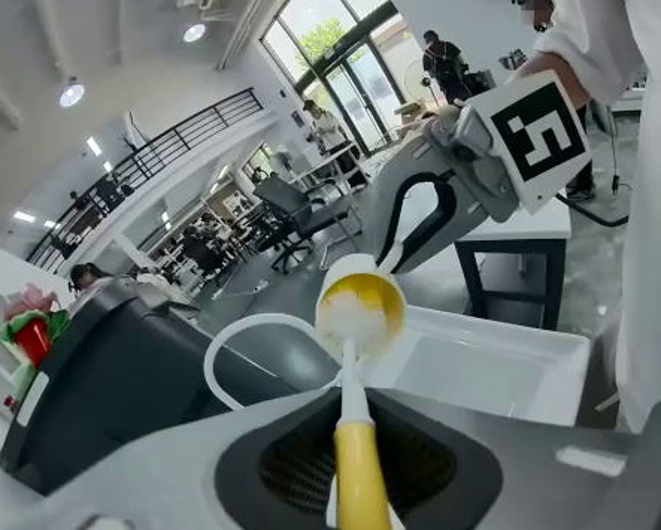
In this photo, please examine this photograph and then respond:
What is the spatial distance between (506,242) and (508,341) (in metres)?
0.41

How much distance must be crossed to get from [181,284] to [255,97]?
530.4 centimetres

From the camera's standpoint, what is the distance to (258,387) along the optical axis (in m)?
0.57

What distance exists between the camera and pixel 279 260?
282.2cm

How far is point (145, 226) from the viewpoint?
181.59 inches

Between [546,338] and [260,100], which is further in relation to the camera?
[260,100]

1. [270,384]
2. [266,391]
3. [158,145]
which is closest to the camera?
[266,391]

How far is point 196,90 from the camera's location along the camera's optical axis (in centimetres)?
438.2

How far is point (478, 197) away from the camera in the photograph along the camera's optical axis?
16.4cm

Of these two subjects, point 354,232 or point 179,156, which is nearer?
point 354,232

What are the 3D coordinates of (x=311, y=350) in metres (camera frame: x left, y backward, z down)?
(0.142, -1.524, 0.600)

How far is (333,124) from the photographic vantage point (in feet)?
10.39

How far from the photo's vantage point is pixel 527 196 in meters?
0.13

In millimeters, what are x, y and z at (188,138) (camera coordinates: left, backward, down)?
(3371, -4556, -3019)

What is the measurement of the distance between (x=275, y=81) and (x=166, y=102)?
2.65 m

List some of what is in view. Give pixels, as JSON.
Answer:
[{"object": "brush", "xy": [364, 502]}]

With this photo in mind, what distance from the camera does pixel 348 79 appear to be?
4257 mm

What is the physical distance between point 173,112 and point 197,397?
632.7cm
